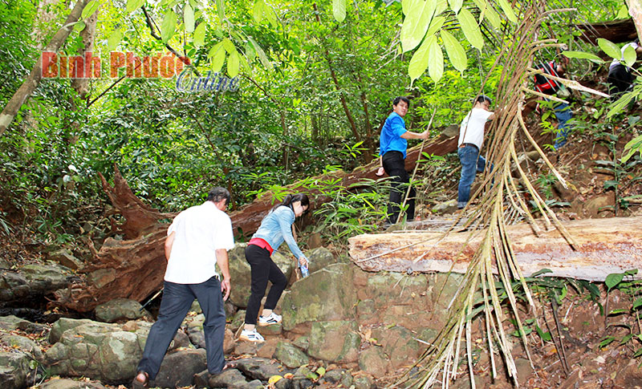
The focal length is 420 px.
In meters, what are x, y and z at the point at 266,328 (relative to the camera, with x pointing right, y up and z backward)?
(-0.65, -1.62, -5.10)

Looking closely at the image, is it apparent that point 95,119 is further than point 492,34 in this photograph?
Yes

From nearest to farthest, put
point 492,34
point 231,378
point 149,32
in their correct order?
point 492,34
point 231,378
point 149,32

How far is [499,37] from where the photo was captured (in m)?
2.44

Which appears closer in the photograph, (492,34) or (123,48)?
(492,34)

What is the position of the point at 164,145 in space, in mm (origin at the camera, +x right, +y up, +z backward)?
(-3172, 990, -8539)

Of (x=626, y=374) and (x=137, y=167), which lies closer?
(x=626, y=374)

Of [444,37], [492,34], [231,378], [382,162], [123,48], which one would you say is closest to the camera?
[444,37]

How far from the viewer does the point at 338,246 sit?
634cm

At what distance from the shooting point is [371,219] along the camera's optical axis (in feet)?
20.9

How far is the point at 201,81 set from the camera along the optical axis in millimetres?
8789

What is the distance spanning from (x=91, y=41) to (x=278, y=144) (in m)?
5.87

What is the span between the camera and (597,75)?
6.89 meters

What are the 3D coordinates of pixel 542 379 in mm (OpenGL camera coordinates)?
(1832, -1536, -3500)

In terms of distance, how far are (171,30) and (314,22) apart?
294 inches

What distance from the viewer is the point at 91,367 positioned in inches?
174

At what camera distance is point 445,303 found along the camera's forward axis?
4.39 metres

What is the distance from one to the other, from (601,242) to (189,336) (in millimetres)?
4581

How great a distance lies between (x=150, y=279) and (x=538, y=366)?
548 centimetres

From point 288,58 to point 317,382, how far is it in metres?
6.25

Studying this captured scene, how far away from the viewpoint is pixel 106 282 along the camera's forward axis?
6.21 metres

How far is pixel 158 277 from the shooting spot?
6.75 m

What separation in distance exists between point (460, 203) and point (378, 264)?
2.23 meters
